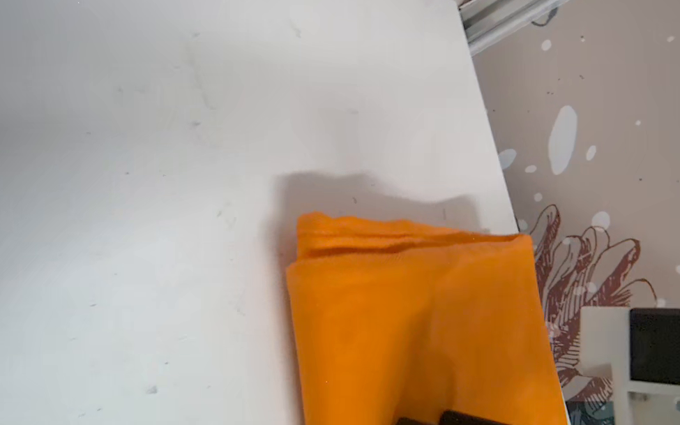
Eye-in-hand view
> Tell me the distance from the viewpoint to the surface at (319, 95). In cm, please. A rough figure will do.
Roughly 31 centimetres.
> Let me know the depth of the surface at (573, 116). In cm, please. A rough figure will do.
Roughly 52 centimetres.
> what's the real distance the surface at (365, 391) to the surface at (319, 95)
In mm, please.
Roughly 174 millimetres.
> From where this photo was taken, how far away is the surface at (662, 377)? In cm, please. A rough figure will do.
Roughly 19 centimetres.
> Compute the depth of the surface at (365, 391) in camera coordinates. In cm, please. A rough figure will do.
Roughly 23 centimetres.
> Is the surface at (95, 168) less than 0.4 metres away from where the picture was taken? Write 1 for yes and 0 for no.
1
